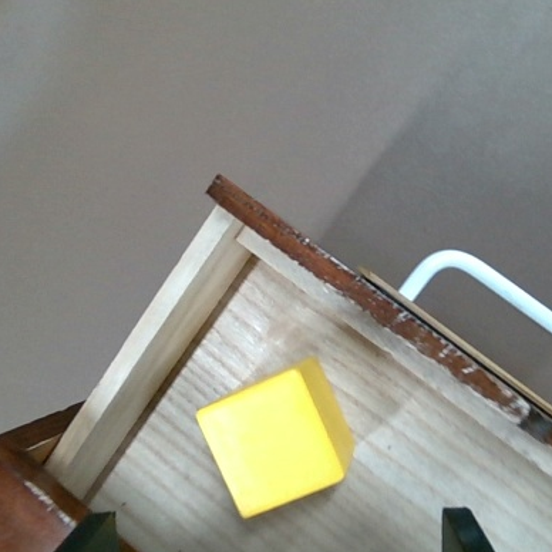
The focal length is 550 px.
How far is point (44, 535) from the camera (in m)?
0.202
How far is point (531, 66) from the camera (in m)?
0.344
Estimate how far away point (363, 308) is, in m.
0.194
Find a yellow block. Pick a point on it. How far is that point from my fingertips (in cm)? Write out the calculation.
Where the fingertips would meet: pixel (280, 520), depth ≈ 16.4 cm
Yellow block: pixel (279, 438), depth ≈ 21.6 cm
Forward = object depth - fingertip depth = 21.6 - 16.4 = 5.2 cm
Right of the fingertips ≈ -0.4 cm
Down from the fingertips ≈ -1.3 cm
Distance = √(forward² + right² + down²) = √(5.2² + (-0.4)² + (-1.3)²) = 5.4 cm
